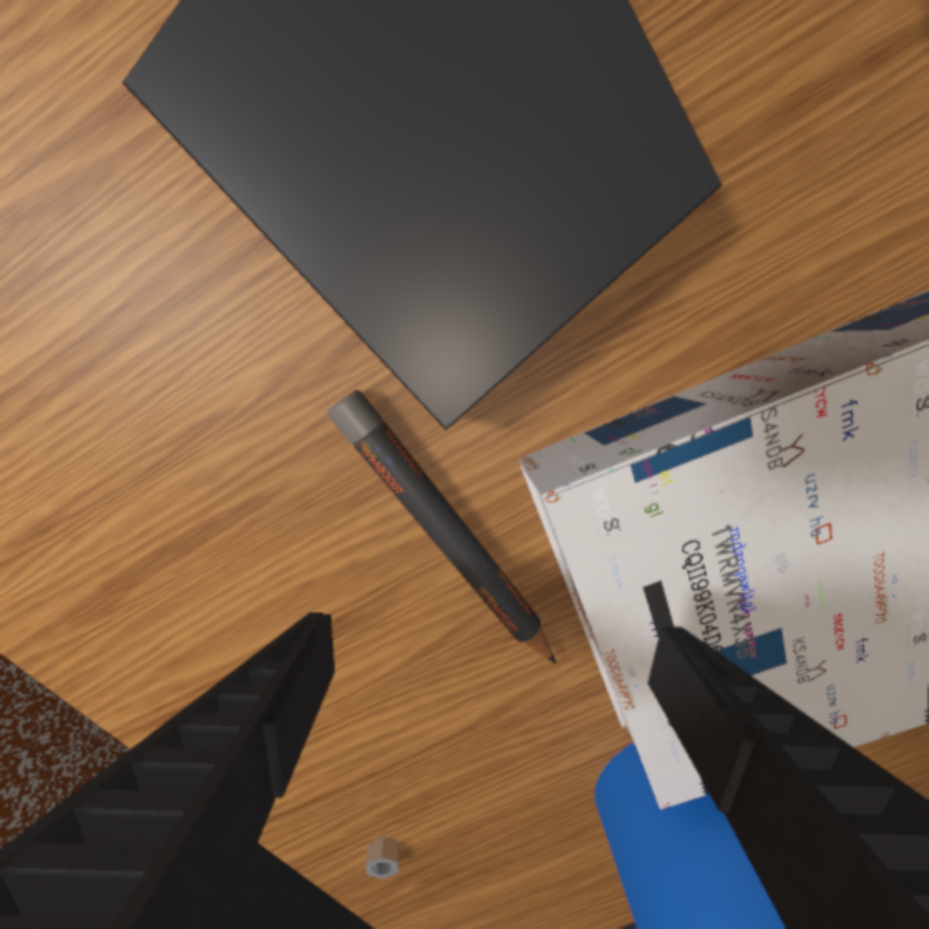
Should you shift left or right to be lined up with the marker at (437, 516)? To bring the tool in line with the marker at (437, 516), nudge it left.
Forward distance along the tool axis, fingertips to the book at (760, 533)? Along where the gripper points, the separation between its tips and the book at (760, 533) is 2.3 cm.
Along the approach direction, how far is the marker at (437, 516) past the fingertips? Moving straight along its axis, the tool tip reaches the level of the marker at (437, 516) after 3.9 cm.
